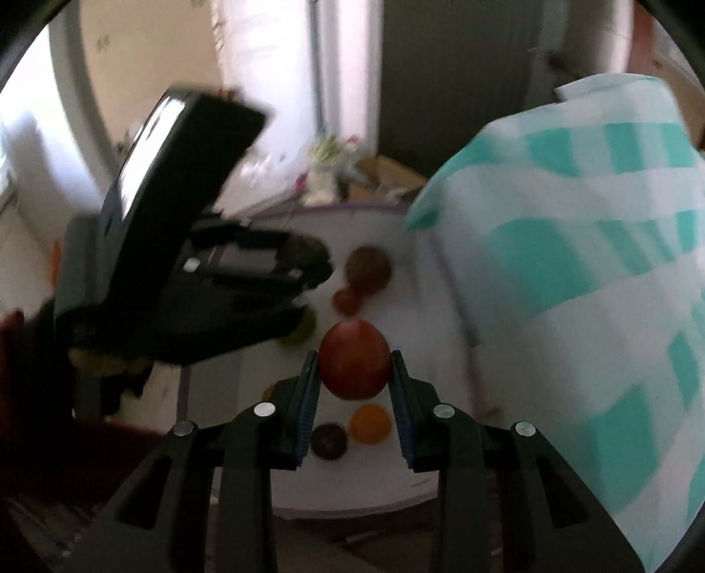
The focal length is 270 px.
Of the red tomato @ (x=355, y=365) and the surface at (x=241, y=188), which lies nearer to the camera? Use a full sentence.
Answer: Comparing the red tomato @ (x=355, y=365) and the surface at (x=241, y=188), the smaller distance from the camera belongs to the red tomato @ (x=355, y=365).
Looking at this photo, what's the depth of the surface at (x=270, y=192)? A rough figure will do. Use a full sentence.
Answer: From the lens, the surface at (x=270, y=192) is about 55 in away.
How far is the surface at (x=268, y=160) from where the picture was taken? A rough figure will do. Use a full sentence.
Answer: Seen from the camera, the surface at (x=268, y=160) lies at a depth of 62 in.
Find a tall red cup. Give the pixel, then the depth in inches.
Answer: I don't see a tall red cup.
